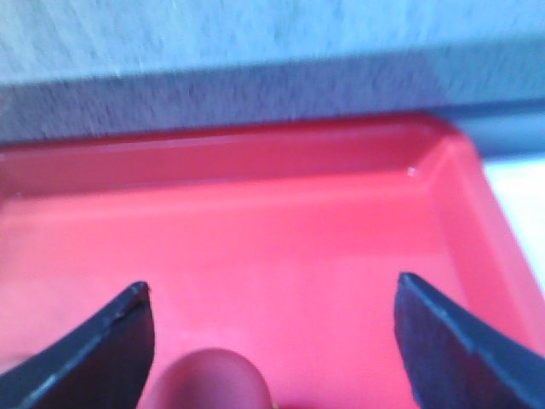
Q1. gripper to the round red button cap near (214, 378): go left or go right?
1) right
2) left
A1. 2)

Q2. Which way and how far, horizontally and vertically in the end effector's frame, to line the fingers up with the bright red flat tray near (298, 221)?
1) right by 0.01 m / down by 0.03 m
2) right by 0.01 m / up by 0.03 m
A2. 1)

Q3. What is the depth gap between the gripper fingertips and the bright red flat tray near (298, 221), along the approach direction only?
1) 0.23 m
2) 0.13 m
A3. 2)

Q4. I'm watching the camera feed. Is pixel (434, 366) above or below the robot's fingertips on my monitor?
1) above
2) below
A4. 2)

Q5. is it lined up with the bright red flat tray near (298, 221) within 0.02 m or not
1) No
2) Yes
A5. 1)

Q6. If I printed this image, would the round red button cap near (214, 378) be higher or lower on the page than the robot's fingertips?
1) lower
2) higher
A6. 1)

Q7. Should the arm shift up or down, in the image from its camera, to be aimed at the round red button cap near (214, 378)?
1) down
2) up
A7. 1)

